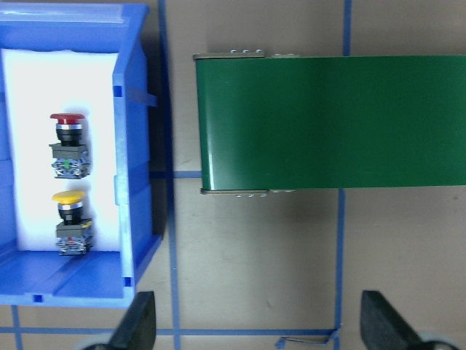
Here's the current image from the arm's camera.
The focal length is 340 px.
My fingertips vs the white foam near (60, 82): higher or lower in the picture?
lower
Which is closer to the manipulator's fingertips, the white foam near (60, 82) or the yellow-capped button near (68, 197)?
yellow-capped button
